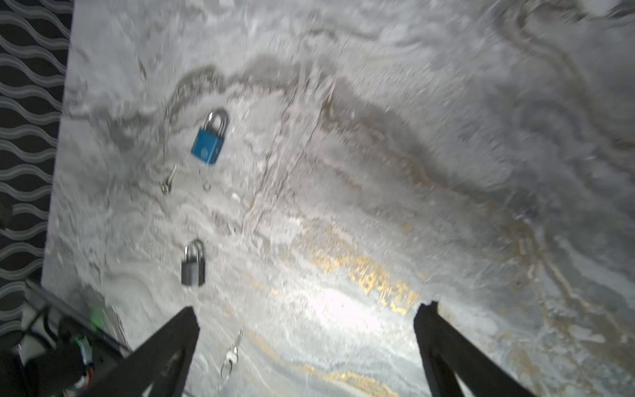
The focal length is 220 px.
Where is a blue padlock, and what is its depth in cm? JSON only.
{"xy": [210, 137], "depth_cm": 27.3}
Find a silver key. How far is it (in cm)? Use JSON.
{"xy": [166, 186], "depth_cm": 32.3}
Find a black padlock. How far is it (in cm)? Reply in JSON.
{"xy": [192, 265], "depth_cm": 27.7}
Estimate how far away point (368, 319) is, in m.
0.197
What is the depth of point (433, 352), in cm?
8.3
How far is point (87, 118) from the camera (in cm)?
43.6
